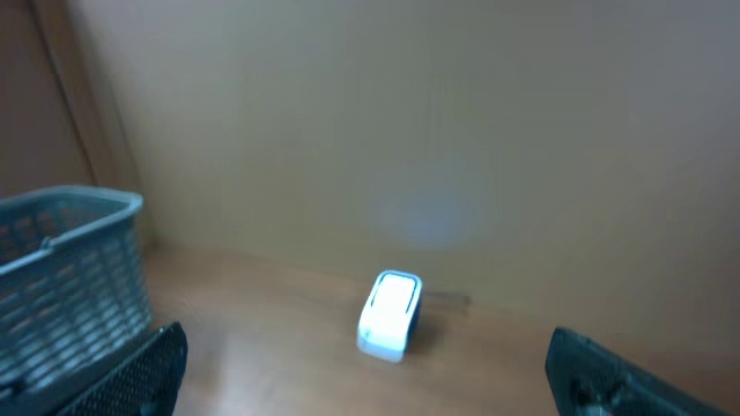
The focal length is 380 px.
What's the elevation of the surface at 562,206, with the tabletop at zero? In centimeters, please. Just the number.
25.6
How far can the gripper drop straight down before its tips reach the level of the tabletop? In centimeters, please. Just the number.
44.3
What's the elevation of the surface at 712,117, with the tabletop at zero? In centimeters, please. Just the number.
40.9
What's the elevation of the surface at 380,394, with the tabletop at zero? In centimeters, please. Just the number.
0.0
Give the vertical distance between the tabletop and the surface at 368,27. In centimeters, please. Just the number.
54.1
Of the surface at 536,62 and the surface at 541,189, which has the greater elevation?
surface at 536,62
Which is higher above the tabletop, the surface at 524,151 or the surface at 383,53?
surface at 383,53
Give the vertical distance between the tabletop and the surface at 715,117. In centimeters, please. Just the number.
40.9
